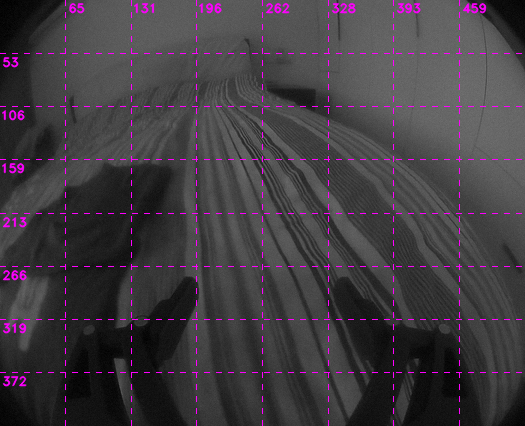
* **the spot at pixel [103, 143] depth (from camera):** 62.8 centimeters.
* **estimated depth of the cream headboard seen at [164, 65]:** 101.9 centimeters.
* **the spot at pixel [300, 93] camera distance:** 125.1 centimeters.
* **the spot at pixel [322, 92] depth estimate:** 150.5 centimeters.
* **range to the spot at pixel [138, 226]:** 18.6 centimeters.
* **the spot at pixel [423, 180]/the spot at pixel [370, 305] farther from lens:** The spot at pixel [423, 180].
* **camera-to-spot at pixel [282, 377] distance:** 9.2 centimeters.
